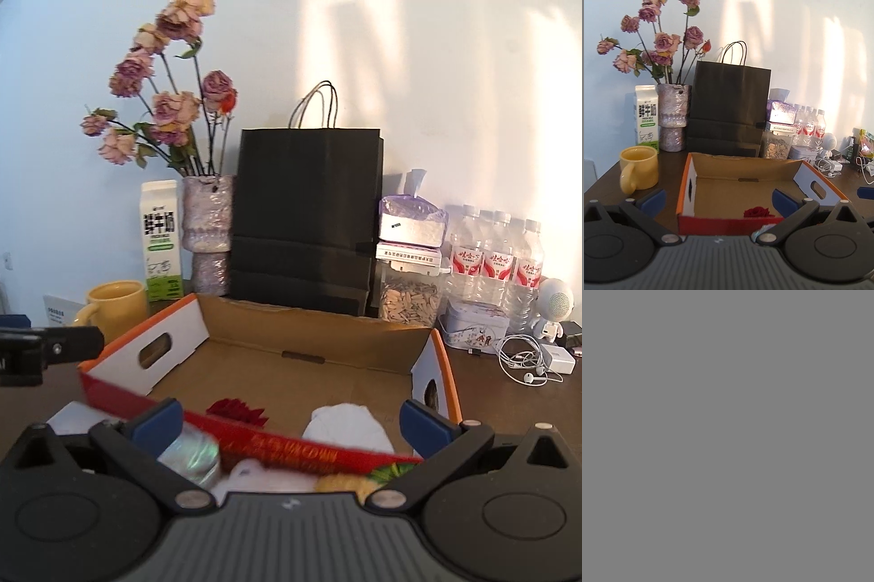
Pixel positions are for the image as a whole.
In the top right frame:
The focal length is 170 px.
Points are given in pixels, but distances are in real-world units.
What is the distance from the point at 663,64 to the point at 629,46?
30.8 cm

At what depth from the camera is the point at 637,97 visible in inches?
17.35

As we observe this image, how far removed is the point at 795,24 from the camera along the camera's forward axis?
545 millimetres

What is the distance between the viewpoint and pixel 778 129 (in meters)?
0.529

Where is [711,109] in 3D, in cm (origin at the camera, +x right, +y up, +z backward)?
(-5.7, 11.8, -54.3)

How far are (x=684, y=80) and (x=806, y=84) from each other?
0.511 m

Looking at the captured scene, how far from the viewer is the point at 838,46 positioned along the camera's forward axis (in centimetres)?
57.9

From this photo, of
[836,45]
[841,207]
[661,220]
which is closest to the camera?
[841,207]

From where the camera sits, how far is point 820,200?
13.73 inches

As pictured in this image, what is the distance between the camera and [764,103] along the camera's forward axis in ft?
1.763

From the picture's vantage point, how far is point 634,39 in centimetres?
52.0

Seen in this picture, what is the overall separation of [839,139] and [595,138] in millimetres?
1256

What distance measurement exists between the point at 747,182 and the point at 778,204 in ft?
1.057

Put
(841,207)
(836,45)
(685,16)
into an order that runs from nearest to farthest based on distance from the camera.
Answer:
(841,207)
(685,16)
(836,45)

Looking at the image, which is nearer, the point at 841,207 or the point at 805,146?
the point at 841,207

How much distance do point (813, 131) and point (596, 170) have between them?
1.114 m

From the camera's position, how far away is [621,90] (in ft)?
1.927

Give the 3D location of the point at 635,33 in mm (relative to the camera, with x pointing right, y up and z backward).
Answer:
(-390, 482, -510)

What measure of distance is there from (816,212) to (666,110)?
0.525 metres

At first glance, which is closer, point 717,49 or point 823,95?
point 717,49

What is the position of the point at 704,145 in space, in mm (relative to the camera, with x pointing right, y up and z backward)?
(-86, -2, -576)

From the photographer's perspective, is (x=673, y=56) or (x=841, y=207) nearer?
(x=841, y=207)

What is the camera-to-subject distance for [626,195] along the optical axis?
30.9 centimetres
